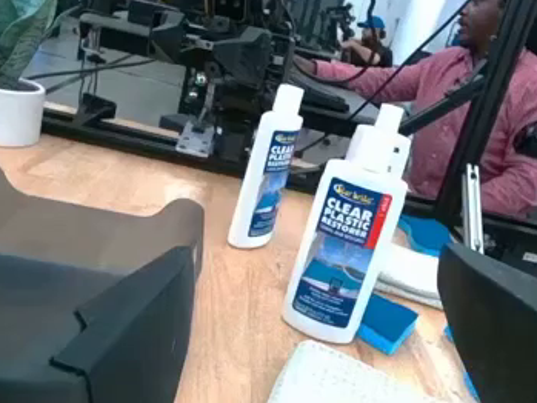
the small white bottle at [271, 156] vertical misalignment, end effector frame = 10.1 cm down
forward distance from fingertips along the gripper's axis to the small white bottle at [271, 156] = 39.0 cm
